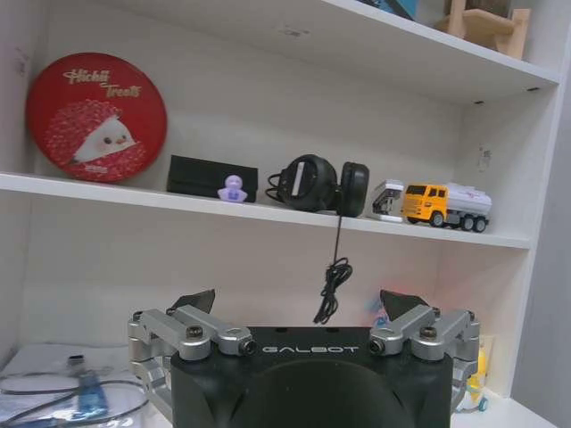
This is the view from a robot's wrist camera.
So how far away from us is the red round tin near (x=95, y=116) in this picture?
I'd estimate 58.3 cm.
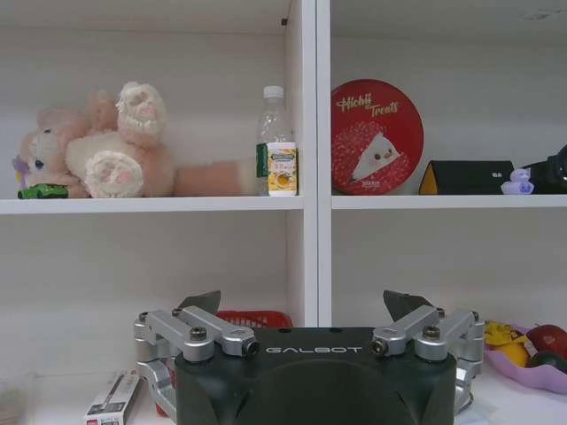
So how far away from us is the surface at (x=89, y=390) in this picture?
I'd estimate 62.2 cm.
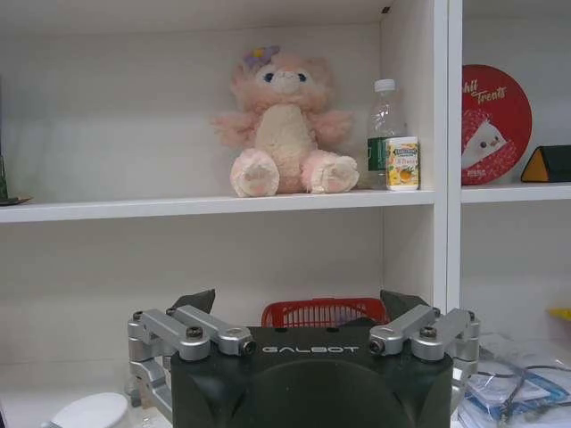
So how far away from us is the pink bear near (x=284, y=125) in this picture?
I'd estimate 58.1 cm.
